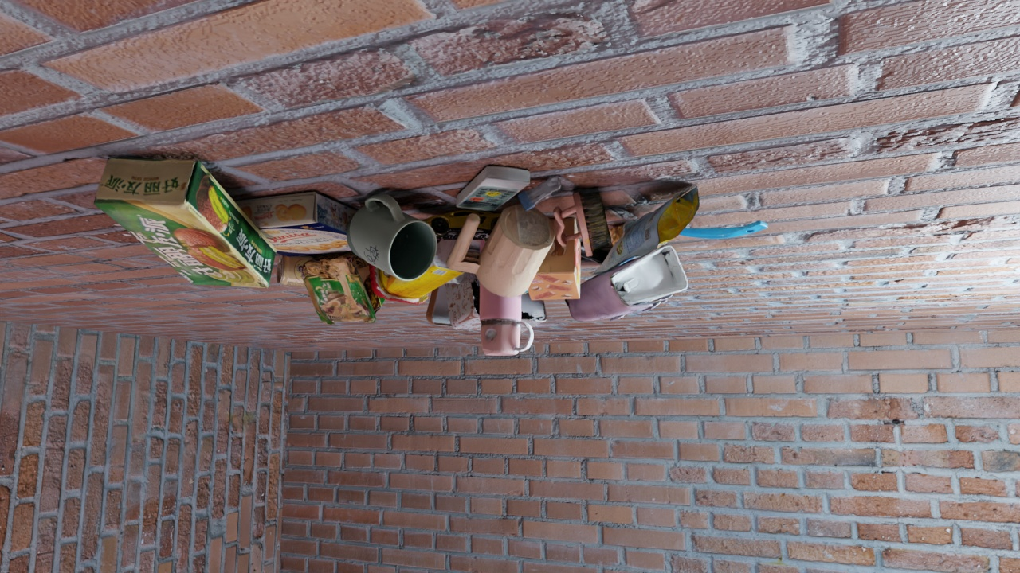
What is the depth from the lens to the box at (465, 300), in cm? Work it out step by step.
Opposite edges: (429, 296), (546, 317)
Physical span across the view: about 22.1 cm
Span in the image = sqrt((546 - 429)^2 + (317 - 296)^2) = 119 px
Focal length: about 730 px
Distance from the camera = focal length * physical span / span in the image = 730 * 22.1 / 119 = 135.6 cm
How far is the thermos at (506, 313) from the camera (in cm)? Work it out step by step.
Opposite edges: (479, 278), (485, 354)
Physical span across the view: about 11.9 cm
Span in the image = sqrt((485 - 479)^2 + (354 - 278)^2) = 76 px
Distance from the camera = focal length * physical span / span in the image = 730 * 11.9 / 76 = 114.3 cm
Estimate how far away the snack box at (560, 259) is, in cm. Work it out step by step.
Opposite edges: (567, 218), (565, 299)
Physical span across the view: about 12.3 cm
Span in the image = sqrt((567 - 565)^2 + (299 - 218)^2) = 81 px
Distance from the camera = focal length * physical span / span in the image = 730 * 12.3 / 81 = 110.9 cm
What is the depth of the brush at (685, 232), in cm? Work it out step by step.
Opposite edges: (610, 233), (765, 229)
Physical span across the view: about 22.4 cm
Span in the image = sqrt((765 - 610)^2 + (233 - 229)^2) = 155 px
Distance from the camera = focal length * physical span / span in the image = 730 * 22.4 / 155 = 105.5 cm
